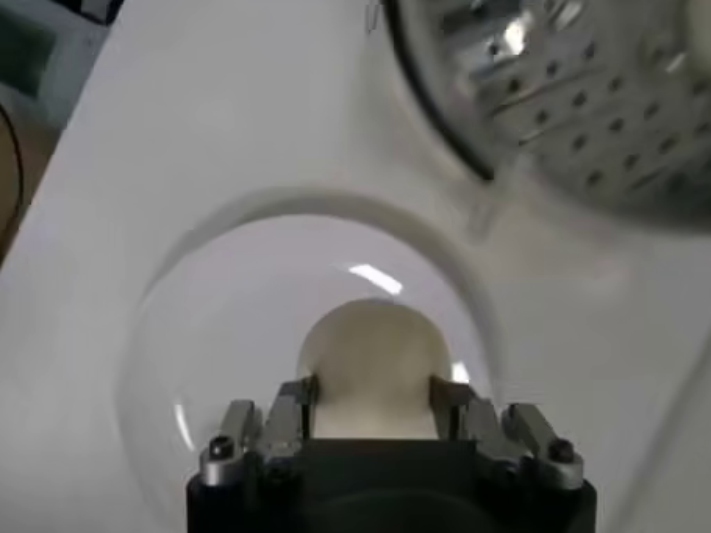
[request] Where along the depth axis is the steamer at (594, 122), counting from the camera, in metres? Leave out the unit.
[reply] 0.306
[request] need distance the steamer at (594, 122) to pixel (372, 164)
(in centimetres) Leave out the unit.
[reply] 18.6
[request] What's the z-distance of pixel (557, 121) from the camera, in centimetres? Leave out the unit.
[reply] 30.3
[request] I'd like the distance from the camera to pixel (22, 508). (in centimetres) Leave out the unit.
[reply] 42.9
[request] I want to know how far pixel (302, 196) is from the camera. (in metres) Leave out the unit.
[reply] 0.439
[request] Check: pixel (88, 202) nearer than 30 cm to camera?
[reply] No
